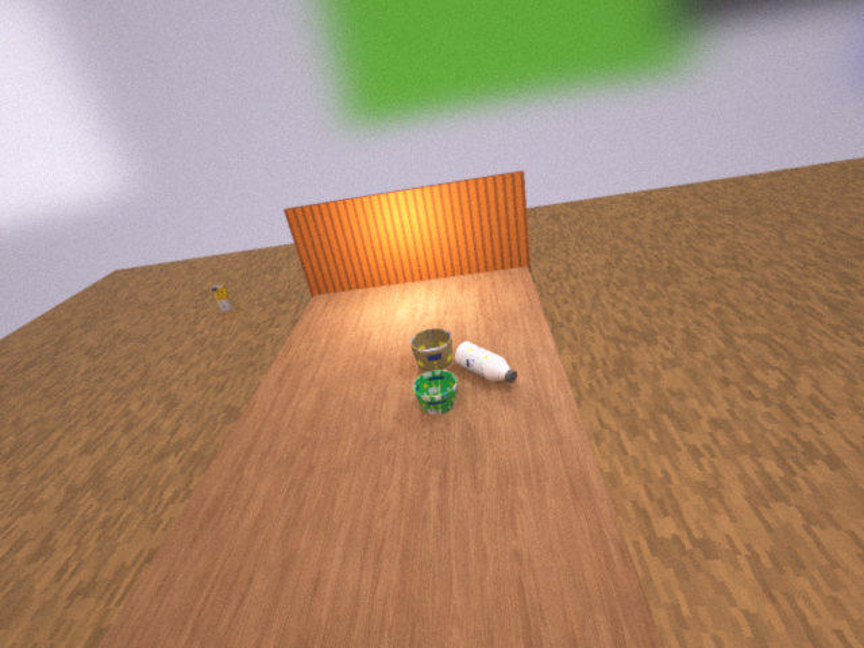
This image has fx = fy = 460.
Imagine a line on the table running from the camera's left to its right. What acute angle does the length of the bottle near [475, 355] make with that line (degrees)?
51
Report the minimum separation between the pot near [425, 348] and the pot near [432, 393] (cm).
7.5
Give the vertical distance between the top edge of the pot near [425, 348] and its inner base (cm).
6.4
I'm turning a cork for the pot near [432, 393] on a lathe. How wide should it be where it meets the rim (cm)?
9.6
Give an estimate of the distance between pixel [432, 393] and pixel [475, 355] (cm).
13.9
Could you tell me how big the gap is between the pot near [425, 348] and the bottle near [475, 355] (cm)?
2.2
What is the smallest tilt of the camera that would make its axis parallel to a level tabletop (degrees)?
28
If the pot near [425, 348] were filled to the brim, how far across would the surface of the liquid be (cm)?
10.3
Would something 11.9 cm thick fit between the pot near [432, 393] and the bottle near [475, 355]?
No.
